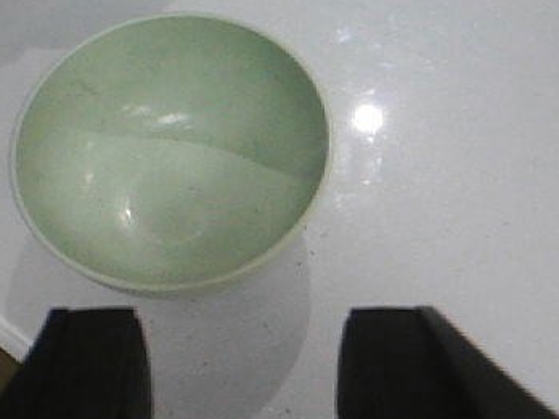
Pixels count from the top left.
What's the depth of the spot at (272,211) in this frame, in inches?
14.1
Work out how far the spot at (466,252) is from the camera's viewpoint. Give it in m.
0.365
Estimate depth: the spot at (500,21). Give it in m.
0.424
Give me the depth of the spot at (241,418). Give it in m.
0.334
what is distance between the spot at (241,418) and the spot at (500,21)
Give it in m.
0.245
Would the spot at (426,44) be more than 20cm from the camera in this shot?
yep
